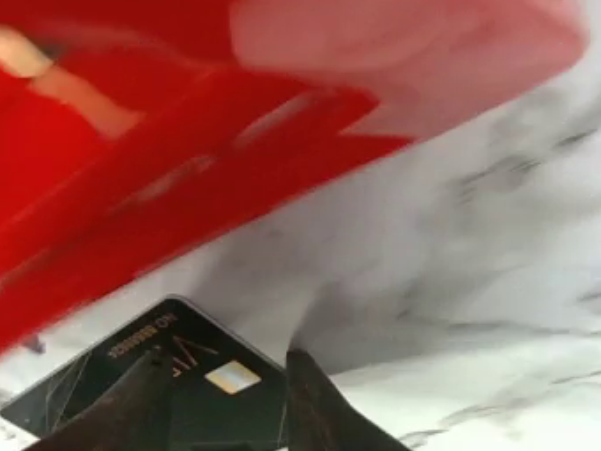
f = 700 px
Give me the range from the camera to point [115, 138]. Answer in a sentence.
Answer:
Point [115, 138] appears at a camera distance of 3.2 inches.
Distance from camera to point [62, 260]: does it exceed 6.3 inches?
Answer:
no
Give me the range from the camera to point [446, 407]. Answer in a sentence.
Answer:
Point [446, 407] has a depth from the camera of 5.9 inches.
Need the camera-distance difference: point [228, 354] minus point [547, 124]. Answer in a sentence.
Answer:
The depth gap between point [547, 124] and the farther point [228, 354] is 1.9 inches.
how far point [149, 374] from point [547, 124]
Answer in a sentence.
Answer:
The straight-line distance between point [149, 374] and point [547, 124] is 3.1 inches.
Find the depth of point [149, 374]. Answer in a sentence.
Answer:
Point [149, 374] sits 4.9 inches from the camera.
